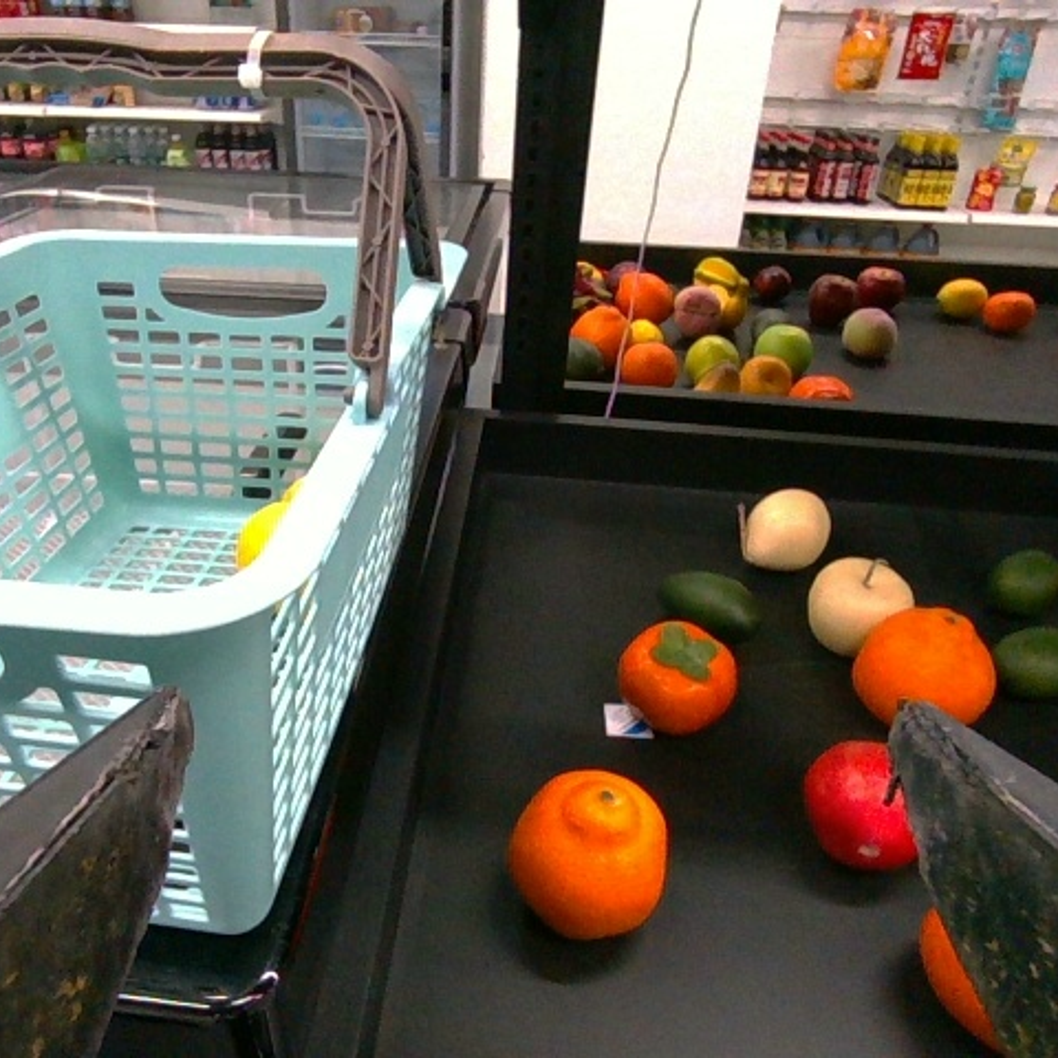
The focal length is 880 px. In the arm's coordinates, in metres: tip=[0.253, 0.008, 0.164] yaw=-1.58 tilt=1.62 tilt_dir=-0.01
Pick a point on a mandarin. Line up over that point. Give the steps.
Mandarin: pixel (589, 851)
Where the gripper would land: below the image
Offset right in the image ≈ 0.074 m
Offset up in the image ≈ 0.268 m
Image right, in the arm's axes = (cos(yaw), sin(yaw)) = (cos(-1.58), sin(-1.58)) = (-0.009, -1.000)
Image up, in the arm's axes = (-sin(yaw), cos(yaw)) = (1.000, -0.009)
Move = offset right · image right + offset up · image up = 0.074 · (-0.009, -1.000) + 0.268 · (1.000, -0.009) = (0.267, -0.076) m
Goal = tip + move = (0.253, 0.008) + (0.267, -0.076) = (0.520, -0.068) m
Distance to move = √(0.267² + (-0.076)²) = 0.278 m
Lined up already (within 0.02 m)? 0.278 ≥ 0.02, so no
